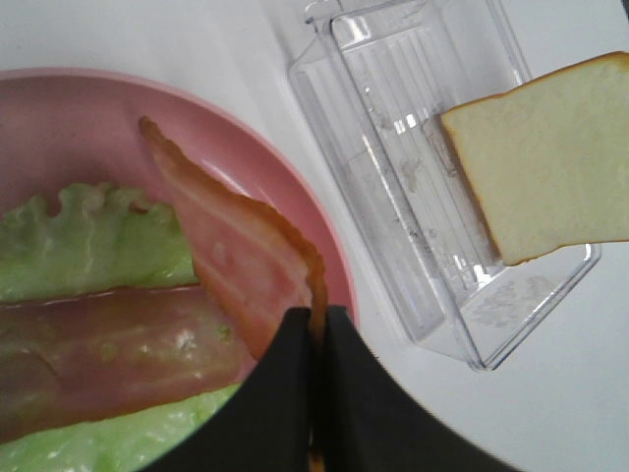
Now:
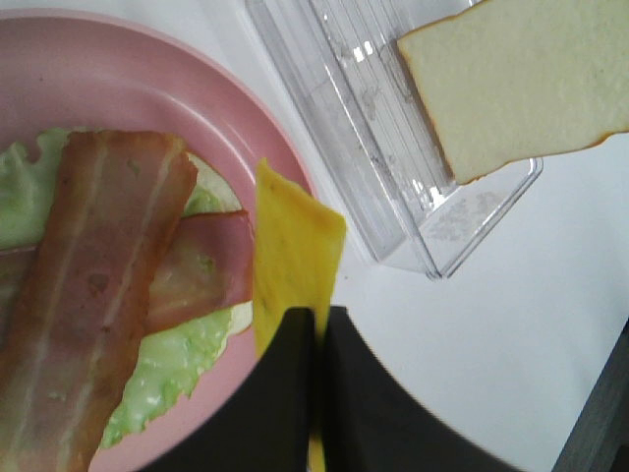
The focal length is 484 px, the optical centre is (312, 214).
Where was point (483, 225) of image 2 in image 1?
[534, 313]
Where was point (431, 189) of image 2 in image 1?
[476, 267]
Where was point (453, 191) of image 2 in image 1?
[500, 271]
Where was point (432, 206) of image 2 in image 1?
[477, 285]
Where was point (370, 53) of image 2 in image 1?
[412, 126]
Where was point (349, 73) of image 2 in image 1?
[389, 144]
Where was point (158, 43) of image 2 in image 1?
[195, 105]
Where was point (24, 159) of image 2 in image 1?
[42, 212]
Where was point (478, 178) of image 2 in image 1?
[527, 260]
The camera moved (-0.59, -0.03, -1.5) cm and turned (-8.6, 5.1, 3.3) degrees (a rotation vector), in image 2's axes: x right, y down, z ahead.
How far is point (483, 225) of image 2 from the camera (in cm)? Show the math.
In image 1: (534, 313)
Lens distortion: small
Without the rotation = (534, 313) rotated by (8.6, -5.1, -3.3) degrees = (483, 226)
Disparity in y = 226 - 225 = 1 px, too small to triangulate
Depth ≈ 29.8 cm
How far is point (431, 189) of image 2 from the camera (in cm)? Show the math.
In image 1: (476, 267)
Lens distortion: small
Without the rotation = (476, 267) rotated by (8.6, -5.1, -3.3) degrees = (429, 186)
Disparity in y = 186 - 189 = -3 px, too small to triangulate
Depth ≈ 34.2 cm
